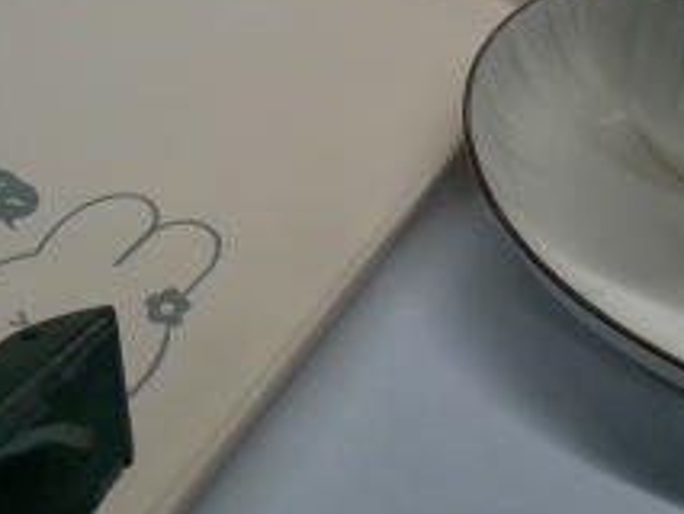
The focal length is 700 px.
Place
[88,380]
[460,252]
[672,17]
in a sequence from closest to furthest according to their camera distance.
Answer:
[88,380], [672,17], [460,252]

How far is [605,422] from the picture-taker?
0.157 metres

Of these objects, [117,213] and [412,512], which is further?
[117,213]

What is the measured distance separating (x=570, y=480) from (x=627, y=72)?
9.7 cm

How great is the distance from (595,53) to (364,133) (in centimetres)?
7.6

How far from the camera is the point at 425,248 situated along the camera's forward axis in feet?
0.635

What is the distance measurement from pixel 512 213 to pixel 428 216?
3.2 cm

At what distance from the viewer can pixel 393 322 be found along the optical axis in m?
0.178

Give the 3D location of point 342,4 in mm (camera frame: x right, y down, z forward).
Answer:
(1, -97, 275)

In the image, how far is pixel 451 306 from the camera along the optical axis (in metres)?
0.181

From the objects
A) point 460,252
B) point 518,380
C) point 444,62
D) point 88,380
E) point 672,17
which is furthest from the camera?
point 444,62

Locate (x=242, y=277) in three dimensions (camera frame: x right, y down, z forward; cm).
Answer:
(-2.6, 0.6, 18.8)

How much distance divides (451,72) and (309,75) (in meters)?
0.049

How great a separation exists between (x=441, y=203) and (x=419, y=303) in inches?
1.42

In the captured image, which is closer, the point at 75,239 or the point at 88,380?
the point at 88,380

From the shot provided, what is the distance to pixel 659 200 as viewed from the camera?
19.1 centimetres

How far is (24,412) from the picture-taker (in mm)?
70

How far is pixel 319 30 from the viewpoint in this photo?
0.864 ft

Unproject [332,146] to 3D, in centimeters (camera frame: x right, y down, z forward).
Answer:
(-0.2, -3.4, 22.2)

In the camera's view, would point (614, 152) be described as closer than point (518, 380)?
No

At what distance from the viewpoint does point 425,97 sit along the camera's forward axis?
9.24 inches

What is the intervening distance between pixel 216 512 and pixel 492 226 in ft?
0.346

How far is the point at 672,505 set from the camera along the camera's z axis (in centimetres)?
14.3
